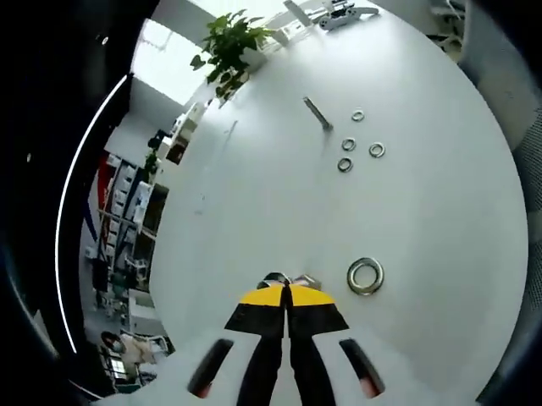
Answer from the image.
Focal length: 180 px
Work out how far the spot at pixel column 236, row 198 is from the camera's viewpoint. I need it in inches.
13.2

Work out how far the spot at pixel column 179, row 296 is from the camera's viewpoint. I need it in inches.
15.3

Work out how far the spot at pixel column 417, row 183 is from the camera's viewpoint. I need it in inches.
5.6

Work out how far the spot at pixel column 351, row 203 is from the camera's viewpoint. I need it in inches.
7.3

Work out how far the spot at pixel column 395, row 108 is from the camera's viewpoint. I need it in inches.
7.0

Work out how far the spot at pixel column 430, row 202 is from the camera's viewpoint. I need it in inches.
5.0

